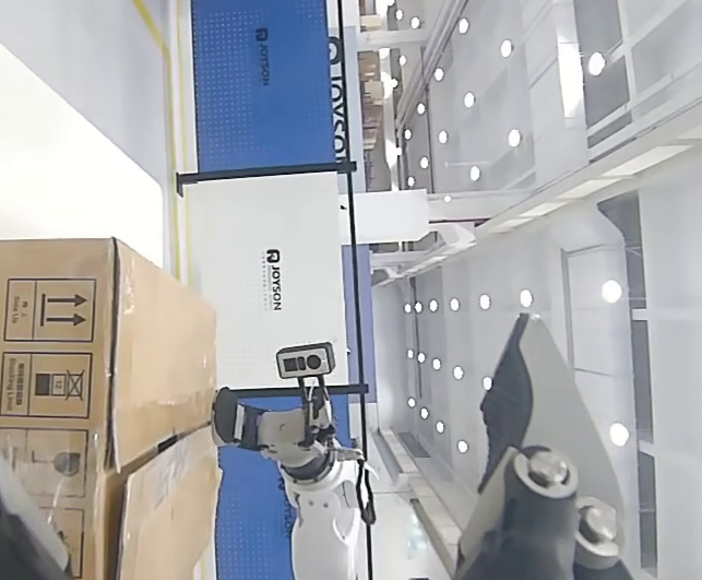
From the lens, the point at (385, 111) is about 6.7 metres away.
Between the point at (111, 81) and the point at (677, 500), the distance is 5.8 metres.
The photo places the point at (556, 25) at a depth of 5.6 metres.
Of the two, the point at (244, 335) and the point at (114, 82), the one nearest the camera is the point at (114, 82).
